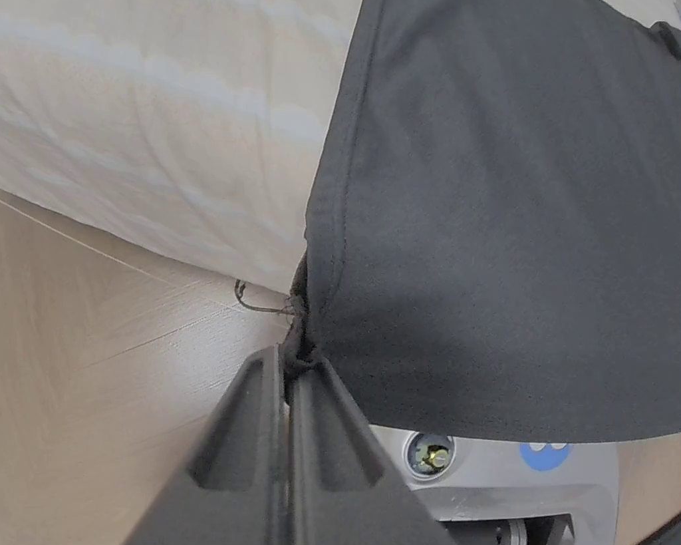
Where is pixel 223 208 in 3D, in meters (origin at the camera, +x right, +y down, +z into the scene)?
(-0.076, -0.040, 0.213)

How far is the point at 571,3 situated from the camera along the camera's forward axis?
26.5cm

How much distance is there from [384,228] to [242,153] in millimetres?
86

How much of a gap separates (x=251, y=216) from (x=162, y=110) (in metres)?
0.087

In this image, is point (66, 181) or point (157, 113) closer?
point (157, 113)

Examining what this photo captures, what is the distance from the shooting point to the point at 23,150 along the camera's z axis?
202 millimetres

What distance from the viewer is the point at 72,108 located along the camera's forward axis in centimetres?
15.7

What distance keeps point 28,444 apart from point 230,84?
665 mm

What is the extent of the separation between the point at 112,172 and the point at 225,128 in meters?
0.103

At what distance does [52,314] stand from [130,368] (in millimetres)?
165

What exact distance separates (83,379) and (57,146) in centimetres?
44.7

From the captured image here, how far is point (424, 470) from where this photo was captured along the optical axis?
316 millimetres

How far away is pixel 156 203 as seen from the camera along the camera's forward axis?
0.226 meters

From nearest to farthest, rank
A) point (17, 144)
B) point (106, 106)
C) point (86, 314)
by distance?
point (106, 106) → point (17, 144) → point (86, 314)

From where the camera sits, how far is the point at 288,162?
0.178 m

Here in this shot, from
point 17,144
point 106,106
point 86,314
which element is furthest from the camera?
point 86,314

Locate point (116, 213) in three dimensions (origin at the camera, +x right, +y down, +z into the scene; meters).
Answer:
(-0.197, -0.044, 0.263)

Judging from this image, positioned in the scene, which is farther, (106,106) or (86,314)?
(86,314)

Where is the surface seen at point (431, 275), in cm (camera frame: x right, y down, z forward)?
(4.6, 0.2, 17.7)

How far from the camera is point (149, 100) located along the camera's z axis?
157 mm

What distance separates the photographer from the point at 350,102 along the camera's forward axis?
17.6 cm

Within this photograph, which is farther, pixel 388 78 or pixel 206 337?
pixel 206 337

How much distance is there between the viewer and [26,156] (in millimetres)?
210
